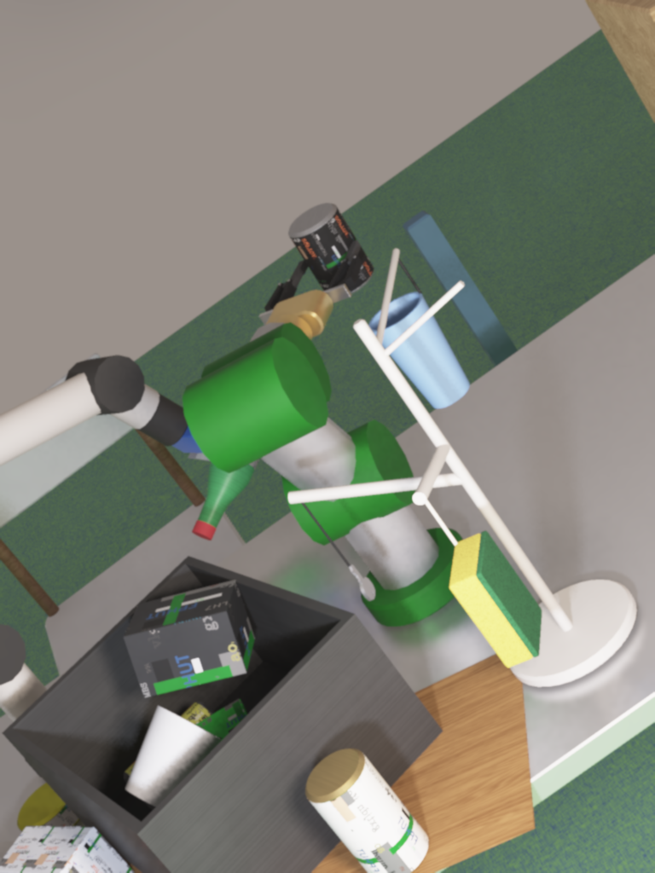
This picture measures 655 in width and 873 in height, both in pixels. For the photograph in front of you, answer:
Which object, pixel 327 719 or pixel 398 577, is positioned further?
pixel 398 577

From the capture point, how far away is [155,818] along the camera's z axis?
1.559 meters

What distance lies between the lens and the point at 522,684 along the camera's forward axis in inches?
66.95

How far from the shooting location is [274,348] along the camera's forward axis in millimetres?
1734

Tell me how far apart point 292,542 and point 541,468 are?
0.405 metres

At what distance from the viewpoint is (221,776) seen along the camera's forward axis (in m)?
1.590

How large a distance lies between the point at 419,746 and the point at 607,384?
2.052 feet

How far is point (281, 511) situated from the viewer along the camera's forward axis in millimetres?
4374

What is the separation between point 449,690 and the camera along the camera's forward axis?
176.4 cm

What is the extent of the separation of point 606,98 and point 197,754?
418.0 centimetres

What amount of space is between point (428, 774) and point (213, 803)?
0.225 metres

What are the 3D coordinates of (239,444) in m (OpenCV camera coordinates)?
(-0.093, 0.009, 1.744)

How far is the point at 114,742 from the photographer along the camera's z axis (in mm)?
1956

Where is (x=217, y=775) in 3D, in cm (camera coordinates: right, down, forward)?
(-10.5, 32.5, 158.8)

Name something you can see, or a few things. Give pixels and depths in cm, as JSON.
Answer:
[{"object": "key", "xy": [364, 584], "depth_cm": 171.8}, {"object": "can", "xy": [327, 244], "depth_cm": 216.7}]

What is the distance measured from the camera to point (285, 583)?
219.2cm

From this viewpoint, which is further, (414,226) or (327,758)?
(414,226)

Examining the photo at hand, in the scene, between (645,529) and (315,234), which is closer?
(645,529)
